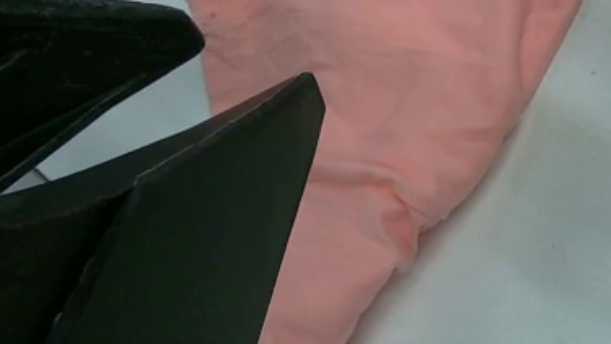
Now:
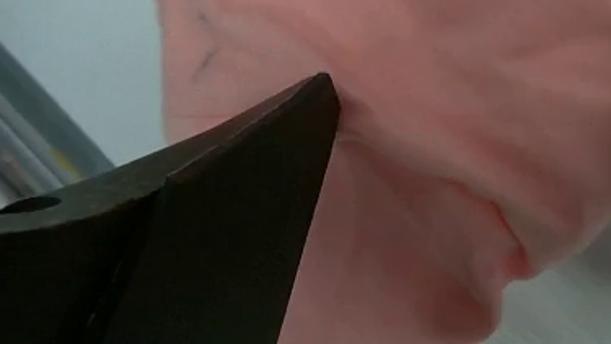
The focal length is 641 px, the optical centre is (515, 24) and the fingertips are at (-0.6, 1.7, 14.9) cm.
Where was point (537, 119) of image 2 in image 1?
[409, 151]
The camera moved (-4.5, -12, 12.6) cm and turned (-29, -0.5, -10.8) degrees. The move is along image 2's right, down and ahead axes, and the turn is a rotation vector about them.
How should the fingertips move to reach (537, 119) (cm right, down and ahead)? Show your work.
In image 1: (409, 151)
Lens distortion: small
Corrected for the turn = (409, 151) rotated by (29, 0.5, 10.8) degrees = (420, -203)
Shift in y = -203 - 119 = -322 px
Pixels from centre = -203 - 24 = -227 px
Depth = (focal length × move down - pixels from centre × move ahead) / shift = (641 × (-12) - (-227) × 12.6) / (-322) = (-7692 - (-2860.2)) / (-322) = -4831.8 / (-322) = 15.0 cm
Right of the camera = (x - centre x) × depth / focal length = (537 - 515) × 15.0 / 641 = 0.5 cm
Down from the camera = (y - centre y) × depth / focal length = (119 - 24) × 15.0 / 641 = 2.2 cm
Offset = (right, down, depth) - fingertips = (0.5, 2.2, 15.0) - (-0.6, 1.7, 14.9) = (1.1, 0.5, 0.1) cm
Between the fingers? yes
